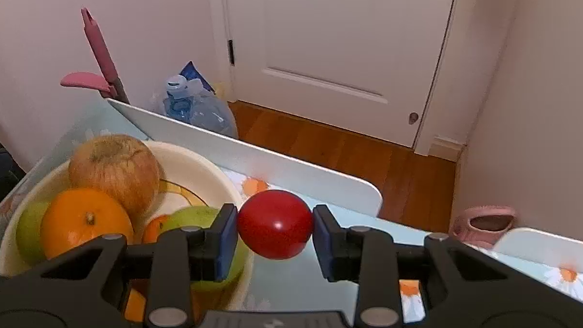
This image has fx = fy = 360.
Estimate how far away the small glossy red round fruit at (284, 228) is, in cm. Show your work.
True span: about 2.9 cm
Endpoints: (241, 207), (308, 240)
Span in pixels = sqrt((308 - 241)^2 + (240 - 207)^2) = 75 px
Distance from the camera = focal length * true span / span in pixels = 360 * 2.9 / 75 = 13.9 cm
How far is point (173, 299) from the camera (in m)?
0.064
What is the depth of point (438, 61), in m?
1.056
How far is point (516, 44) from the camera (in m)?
0.799
